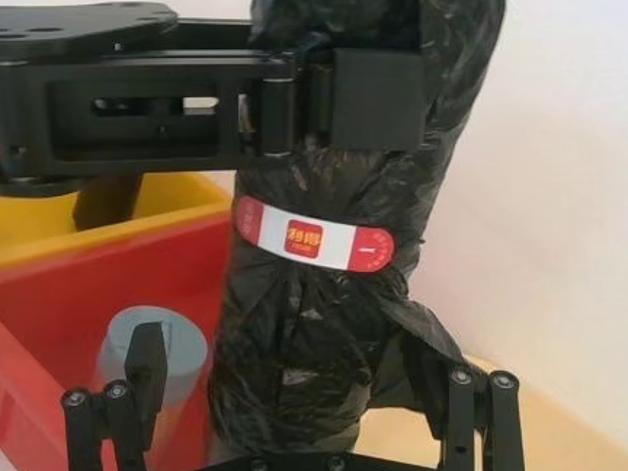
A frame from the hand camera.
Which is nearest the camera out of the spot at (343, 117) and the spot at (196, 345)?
spot at (343, 117)
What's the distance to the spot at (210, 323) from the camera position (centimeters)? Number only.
42.3
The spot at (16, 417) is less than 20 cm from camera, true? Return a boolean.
False
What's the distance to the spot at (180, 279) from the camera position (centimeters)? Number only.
41.7
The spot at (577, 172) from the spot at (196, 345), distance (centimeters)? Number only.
23.9
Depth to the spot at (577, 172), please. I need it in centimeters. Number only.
34.5
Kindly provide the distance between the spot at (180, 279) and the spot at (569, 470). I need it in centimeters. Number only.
28.1
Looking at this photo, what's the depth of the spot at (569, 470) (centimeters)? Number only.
36.5
